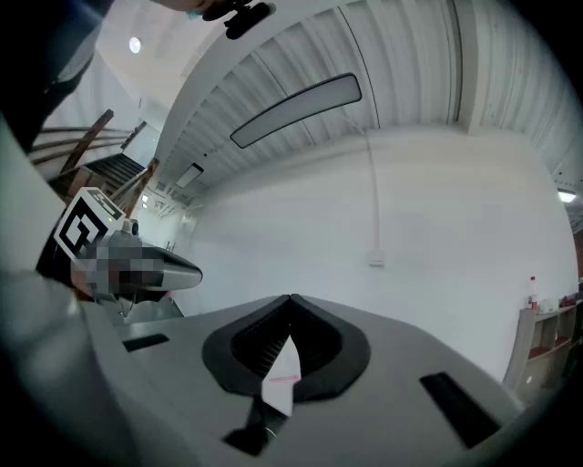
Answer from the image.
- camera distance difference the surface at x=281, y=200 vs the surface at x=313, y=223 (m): 0.33
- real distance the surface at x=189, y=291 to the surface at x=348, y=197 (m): 2.51
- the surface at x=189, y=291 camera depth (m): 1.82
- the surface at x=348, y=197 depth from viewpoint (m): 1.00
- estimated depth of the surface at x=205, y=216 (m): 2.53
